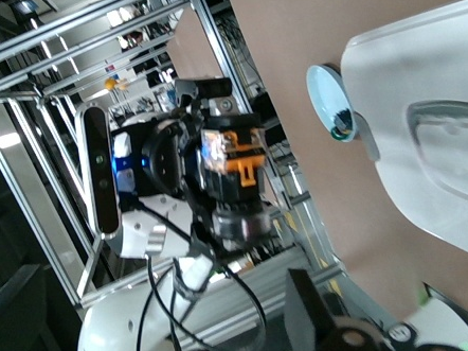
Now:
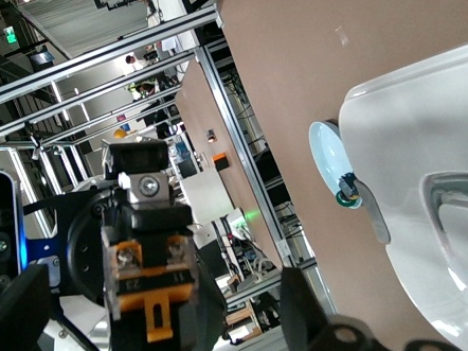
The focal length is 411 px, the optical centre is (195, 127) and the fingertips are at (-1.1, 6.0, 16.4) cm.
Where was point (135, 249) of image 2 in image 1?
[232, 136]
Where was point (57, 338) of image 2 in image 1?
[130, 231]
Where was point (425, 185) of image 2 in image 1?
[407, 111]
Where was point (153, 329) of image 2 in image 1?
[244, 179]
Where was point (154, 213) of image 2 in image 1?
[238, 117]
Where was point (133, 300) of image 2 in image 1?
[233, 163]
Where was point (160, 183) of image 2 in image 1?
[232, 103]
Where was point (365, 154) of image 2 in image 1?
[362, 90]
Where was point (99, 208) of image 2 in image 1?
[168, 130]
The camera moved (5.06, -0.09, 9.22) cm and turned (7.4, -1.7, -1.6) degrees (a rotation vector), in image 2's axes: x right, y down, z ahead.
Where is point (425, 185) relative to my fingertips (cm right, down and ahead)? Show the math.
Same point in image 1: (407, 111)
Lens distortion: small, but the parallax is too slight for a reliable depth
Estimated depth ≈ 28.4 cm
Right of the camera = (x - centre x) · depth / focal length = (425 - 195) · 28.4 / 411 = 15.9 cm
Down from the camera = (y - centre y) · depth / focal length = (185 - 127) · 28.4 / 411 = 4.0 cm
From the fingertips = (right, down, depth) - fingertips = (15.9, 4.0, 28.4) - (-1.1, 6.0, 16.4) = (17.0, -2.0, 12.0) cm
Between the fingers? no
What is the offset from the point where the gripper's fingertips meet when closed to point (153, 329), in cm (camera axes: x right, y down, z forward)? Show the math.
Same point in image 1: (244, 179)
Lens distortion: small
Without the rotation = (244, 179) rotated by (-7.4, 1.7, 1.6) degrees = (256, 236)
Parallax in x = 256 - 153 = 103 px
Pixels from centre = 256 - 195 = 61 px
Depth = (focal length · move right - pixels from centre · move ahead) / parallax = (411 · 5.06 - 61 · 9.22) / 103 = (2079.66 - 562.42) / 103 = 1517.24 / 103 = 14.7 cm
Right of the camera = (x - centre x) · depth / focal length = (153 - 195) · 14.7 / 411 = -1.5 cm
Down from the camera = (y - centre y) · depth / focal length = (329 - 127) · 14.7 / 411 = 7.2 cm
From the fingertips = (right, down, depth) - fingertips = (-1.5, 7.2, 14.7) - (-1.1, 6.0, 16.4) = (-0.4, 1.2, -1.7) cm
Between the fingers? maybe
